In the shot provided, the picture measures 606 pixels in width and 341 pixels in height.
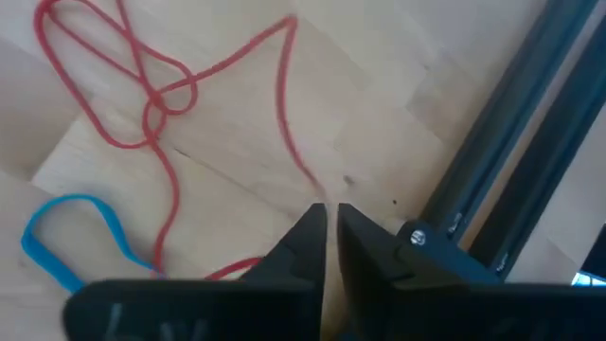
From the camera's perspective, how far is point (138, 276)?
15.0cm

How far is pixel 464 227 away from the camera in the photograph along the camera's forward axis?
188 millimetres

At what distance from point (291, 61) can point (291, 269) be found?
12.9cm

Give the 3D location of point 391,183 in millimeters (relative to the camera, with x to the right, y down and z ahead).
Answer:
(56, 8, 193)

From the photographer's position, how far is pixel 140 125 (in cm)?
14.3

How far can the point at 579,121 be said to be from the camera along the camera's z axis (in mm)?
215

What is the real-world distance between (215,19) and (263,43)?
0.025 metres

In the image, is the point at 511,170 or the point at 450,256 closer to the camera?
the point at 450,256

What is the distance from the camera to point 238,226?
0.537ft

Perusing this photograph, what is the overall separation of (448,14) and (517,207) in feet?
0.447

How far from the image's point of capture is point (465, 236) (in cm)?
20.6

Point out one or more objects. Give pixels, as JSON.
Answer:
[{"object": "red rubber band", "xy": [156, 100]}, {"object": "blue band", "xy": [71, 237]}]

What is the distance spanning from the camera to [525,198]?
20.8 centimetres

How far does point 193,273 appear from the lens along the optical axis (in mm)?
159

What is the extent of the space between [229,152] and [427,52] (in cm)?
13.6

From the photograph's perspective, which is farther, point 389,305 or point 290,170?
point 290,170

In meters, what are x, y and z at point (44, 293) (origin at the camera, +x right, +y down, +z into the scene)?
(-0.116, 0.055, 0.138)

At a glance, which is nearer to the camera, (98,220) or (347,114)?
(98,220)
